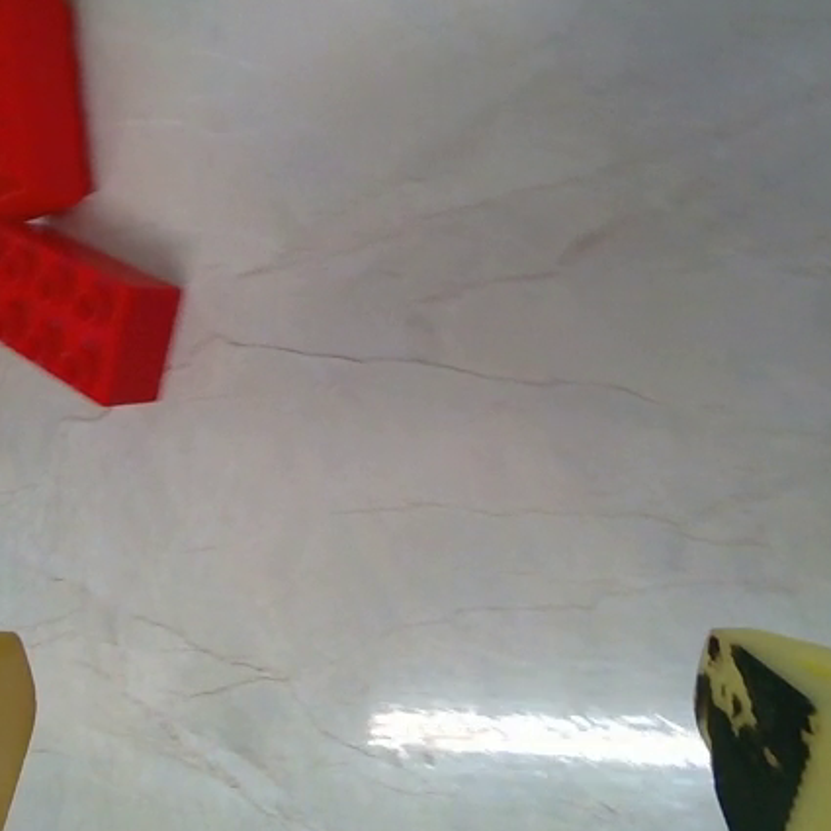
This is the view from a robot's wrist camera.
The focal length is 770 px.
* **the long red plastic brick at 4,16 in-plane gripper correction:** 9 centimeters to the left, then 7 centimeters up.
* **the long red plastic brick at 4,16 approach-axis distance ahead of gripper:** 15 centimeters.
